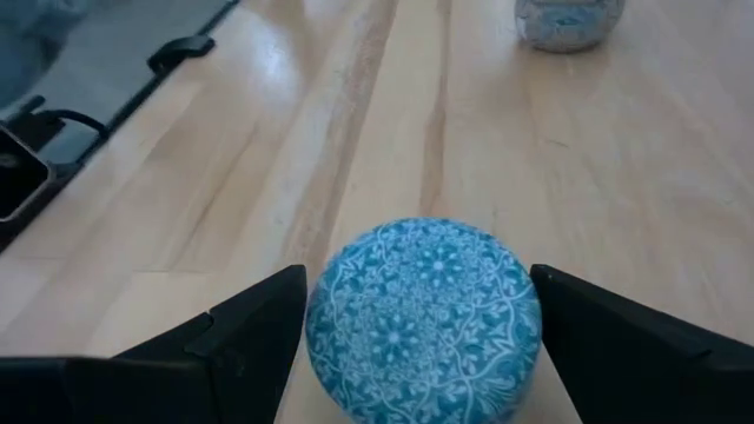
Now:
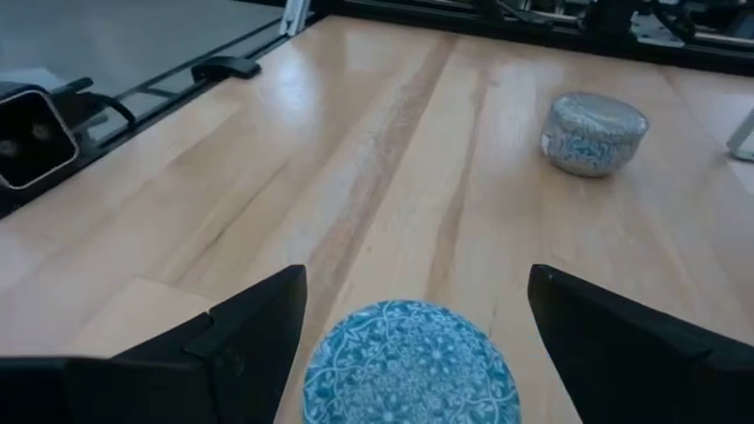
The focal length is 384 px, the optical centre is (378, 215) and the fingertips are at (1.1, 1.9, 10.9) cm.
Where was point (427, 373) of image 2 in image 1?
[430, 286]
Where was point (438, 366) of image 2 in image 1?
[442, 277]
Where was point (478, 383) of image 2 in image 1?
[488, 285]
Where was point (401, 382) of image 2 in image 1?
[403, 300]
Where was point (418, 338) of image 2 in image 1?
[417, 253]
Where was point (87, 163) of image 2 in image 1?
[67, 179]
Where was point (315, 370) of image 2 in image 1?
[313, 307]
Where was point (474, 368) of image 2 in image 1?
[481, 271]
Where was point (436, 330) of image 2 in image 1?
[435, 241]
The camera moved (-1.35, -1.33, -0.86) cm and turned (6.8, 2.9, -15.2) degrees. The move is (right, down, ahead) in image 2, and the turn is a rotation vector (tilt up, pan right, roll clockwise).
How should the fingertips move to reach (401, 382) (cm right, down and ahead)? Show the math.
Same point in image 1: (403, 300)
Lens distortion: small
With the camera's turn undone = (403, 300) rotated by (-6.8, -2.9, 15.2) degrees = (354, 350)
Disparity in x = 354 - 401 = -47 px
Pixels from centre = 354 - 378 = -24 px
Depth = (focal length × move right - pixels from centre × move ahead) / disparity = (384 × (-1.35) - (-24) × (-0.86)) / (-47) = (-518.4 - 20.64) / (-47) = -539.04 / (-47) = 11.5 cm
Right of the camera = (x - centre x) × depth / focal length = (401 - 378) × 11.5 / 384 = 0.7 cm
Down from the camera = (y - centre y) × depth / focal length = (382 - 215) × 11.5 / 384 = 5.0 cm
From the fingertips = (right, down, depth) - fingertips = (0.7, 5.0, 11.5) - (1.1, 1.9, 10.9) = (-0.4, 3.1, 0.6) cm
Between the fingers? no
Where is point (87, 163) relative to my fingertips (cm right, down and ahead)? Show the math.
Same point in image 1: (67, 179)
Lens distortion: small
With the camera's turn undone = (67, 179) rotated by (-6.8, -2.9, 15.2) degrees = (55, 139)
Disparity in x = 55 - 87 = -32 px
Pixels from centre = 55 - 378 = -323 px
Depth = (focal length × move right - pixels from centre × move ahead) / disparity = (384 × (-1.35) - (-323) × (-0.86)) / (-32) = (-518.4 - 277.78) / (-32) = -796.18 / (-32) = 24.9 cm
Right of the camera ≈ -19.1 cm
Down from the camera ≈ -3.4 cm
From the fingertips = (right, down, depth) - fingertips = (-19.1, -3.4, 24.9) - (1.1, 1.9, 10.9) = (-20.2, -5.3, 14.0) cm
Between the fingers? no
